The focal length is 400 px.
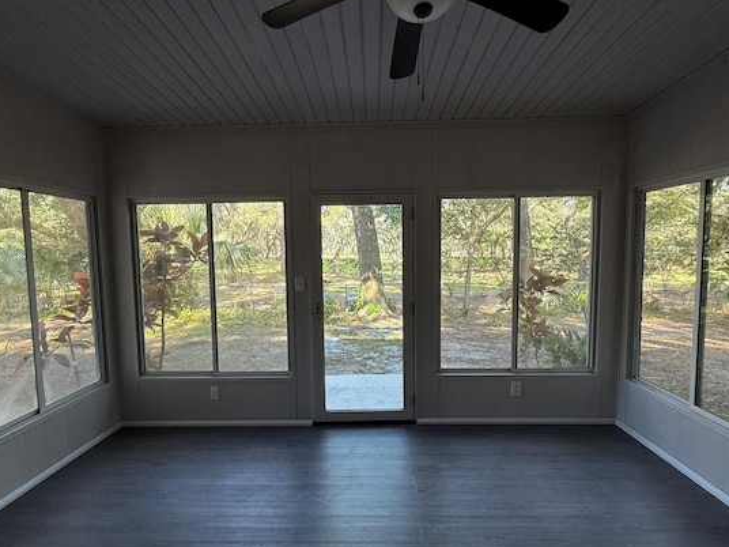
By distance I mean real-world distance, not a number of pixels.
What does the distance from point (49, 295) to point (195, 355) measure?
122 cm

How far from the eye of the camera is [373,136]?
11.6ft

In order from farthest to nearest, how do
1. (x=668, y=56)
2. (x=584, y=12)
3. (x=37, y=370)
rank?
1. (x=37, y=370)
2. (x=668, y=56)
3. (x=584, y=12)

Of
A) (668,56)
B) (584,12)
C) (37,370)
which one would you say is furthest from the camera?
(37,370)

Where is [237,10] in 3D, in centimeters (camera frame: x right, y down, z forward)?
(-60, -124, 189)

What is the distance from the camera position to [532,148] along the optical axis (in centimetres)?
352

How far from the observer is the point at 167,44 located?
2.19 metres

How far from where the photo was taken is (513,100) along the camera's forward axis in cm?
305

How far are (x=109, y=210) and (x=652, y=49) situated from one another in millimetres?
4191

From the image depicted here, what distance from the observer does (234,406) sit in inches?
146

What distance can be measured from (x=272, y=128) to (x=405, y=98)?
1242 mm

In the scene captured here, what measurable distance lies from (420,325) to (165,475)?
2.29 m

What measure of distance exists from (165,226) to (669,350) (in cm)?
427

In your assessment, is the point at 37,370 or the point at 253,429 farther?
the point at 253,429

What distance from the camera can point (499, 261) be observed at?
3.64m

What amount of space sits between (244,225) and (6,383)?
198cm

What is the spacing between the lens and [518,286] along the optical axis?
11.9ft

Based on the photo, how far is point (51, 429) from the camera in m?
2.95

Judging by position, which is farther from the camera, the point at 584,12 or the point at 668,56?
the point at 668,56

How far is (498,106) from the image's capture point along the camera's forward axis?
320cm

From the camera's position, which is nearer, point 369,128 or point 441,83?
point 441,83

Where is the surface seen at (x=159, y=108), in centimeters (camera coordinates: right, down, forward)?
(-158, -128, 311)

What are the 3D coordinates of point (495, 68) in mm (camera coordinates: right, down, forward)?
(816, -1274, 2513)
